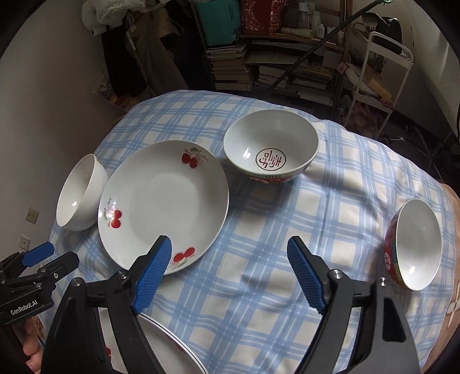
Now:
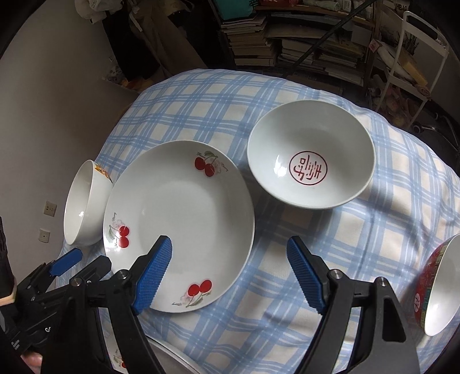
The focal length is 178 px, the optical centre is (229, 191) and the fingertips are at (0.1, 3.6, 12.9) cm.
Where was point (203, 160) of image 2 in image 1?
[189, 155]
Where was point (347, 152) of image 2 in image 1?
[300, 145]
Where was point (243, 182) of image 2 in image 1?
[220, 167]
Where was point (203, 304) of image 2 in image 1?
[187, 263]
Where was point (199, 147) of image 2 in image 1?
[186, 145]
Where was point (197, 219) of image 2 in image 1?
[182, 201]
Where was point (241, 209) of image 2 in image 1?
[218, 188]
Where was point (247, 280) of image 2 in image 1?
[224, 244]
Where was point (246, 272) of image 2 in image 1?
[223, 236]
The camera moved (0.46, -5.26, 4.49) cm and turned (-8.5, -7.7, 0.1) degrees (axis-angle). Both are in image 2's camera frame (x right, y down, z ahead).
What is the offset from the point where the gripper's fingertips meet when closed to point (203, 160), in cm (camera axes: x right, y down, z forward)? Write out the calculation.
Match in image 1: (189, 155)
Lens distortion: small
Corrected for the turn = (189, 155) rotated by (8.5, 7.7, -0.1) degrees = (212, 128)
Shift in y = 128 - 160 = -32 px
Pixels from centre = 128 - 191 = -63 px
Depth = (focal length * move down - pixels from centre * move ahead) / shift = (178 * (-5.26) - (-63) * 4.49) / (-32) = (-936.28 - (-282.87)) / (-32) = -653.41 / (-32) = 20.4 cm
Right of the camera = (x - centre x) * depth / focal length = (203 - 229) * 20.4 / 178 = -3.0 cm
Down from the camera = (y - centre y) * depth / focal length = (160 - 191) * 20.4 / 178 = -3.6 cm
Offset = (right, down, depth) - fingertips = (-3.0, -3.6, 20.4) - (0.1, 3.6, 12.9) = (-3.1, -7.2, 7.5) cm
Between the fingers? no
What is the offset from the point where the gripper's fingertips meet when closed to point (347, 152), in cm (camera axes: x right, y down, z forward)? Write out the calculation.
Match in image 1: (300, 145)
Lens distortion: large, but it has little effect on this depth
Corrected for the turn = (300, 145) rotated by (8.5, 7.7, -0.1) degrees = (334, 111)
Shift in y = 111 - 152 = -41 px
Pixels from centre = 111 - 191 = -80 px
Depth = (focal length * move down - pixels from centre * move ahead) / shift = (178 * (-5.26) - (-80) * 4.49) / (-41) = (-936.28 - (-359.2)) / (-41) = -577.08 / (-41) = 14.1 cm
Right of the camera: about 11.4 cm
Down from the camera: about -3.7 cm
Offset = (right, down, depth) - fingertips = (11.4, -3.7, 14.1) - (0.1, 3.6, 12.9) = (11.3, -7.3, 1.2) cm
Between the fingers? no
